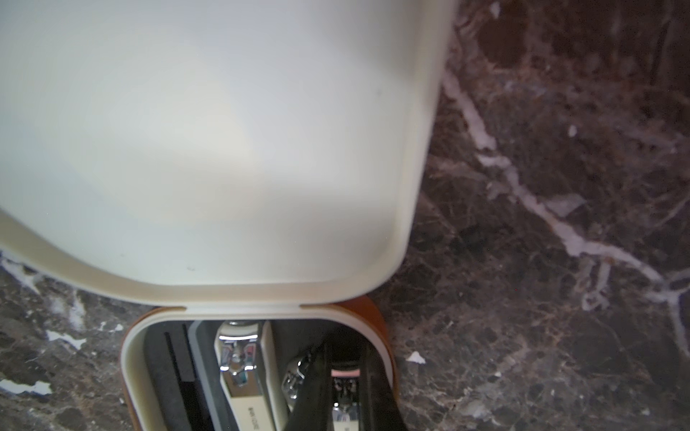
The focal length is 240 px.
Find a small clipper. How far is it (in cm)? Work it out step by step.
Position in the image: (238, 349)
Edge pixels: (220, 379), (265, 374)
Span in the image = sqrt((265 - 220)^2 + (379 - 374)^2) = 45 px
Real span: about 1.7 cm
Depth = focal length * real span / span in the image = 240 * 1.7 / 45 = 9.1 cm
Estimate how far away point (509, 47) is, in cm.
7.9
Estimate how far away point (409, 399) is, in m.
0.118
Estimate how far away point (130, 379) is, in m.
0.094
